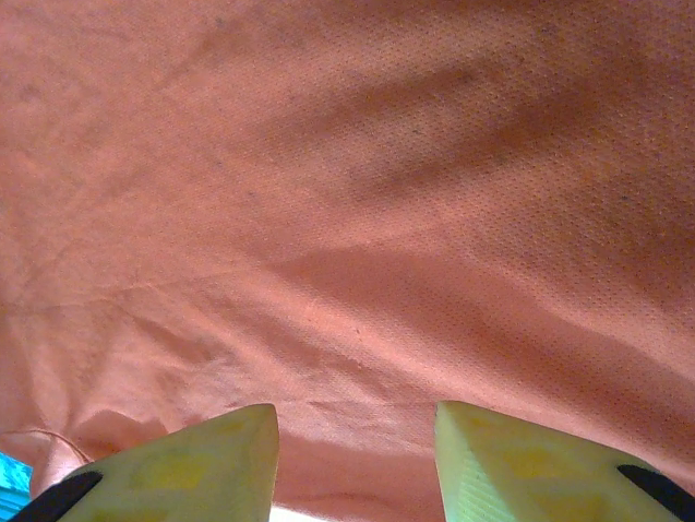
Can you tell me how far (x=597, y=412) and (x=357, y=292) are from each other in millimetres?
84

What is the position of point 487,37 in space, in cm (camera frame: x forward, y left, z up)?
(10.4, -3.4, 5.5)

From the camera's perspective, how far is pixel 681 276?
0.342 feet

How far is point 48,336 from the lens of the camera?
0.912ft

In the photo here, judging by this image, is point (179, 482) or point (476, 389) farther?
point (476, 389)

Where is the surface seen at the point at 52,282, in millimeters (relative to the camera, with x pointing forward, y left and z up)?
(249, 173, -12)

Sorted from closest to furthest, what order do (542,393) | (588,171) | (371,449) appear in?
(588,171)
(542,393)
(371,449)

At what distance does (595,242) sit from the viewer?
0.110 meters

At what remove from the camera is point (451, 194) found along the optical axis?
0.123 m

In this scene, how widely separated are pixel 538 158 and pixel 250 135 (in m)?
0.092

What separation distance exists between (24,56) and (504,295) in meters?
0.219

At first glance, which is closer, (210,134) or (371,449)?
(210,134)

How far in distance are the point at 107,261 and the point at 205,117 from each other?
10.7 centimetres

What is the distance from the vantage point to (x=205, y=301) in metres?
0.190

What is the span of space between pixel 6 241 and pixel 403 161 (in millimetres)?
259

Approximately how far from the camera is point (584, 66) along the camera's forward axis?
9.7 centimetres

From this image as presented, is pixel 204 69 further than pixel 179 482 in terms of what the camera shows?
Yes

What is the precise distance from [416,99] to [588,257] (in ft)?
0.207

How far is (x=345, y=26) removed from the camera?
118mm

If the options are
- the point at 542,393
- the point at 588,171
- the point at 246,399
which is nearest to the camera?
the point at 588,171

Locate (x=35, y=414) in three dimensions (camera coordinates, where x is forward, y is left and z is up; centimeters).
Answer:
(34.8, 25.6, -12.6)

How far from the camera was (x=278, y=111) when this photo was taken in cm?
13.8

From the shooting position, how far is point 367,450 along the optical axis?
181 mm
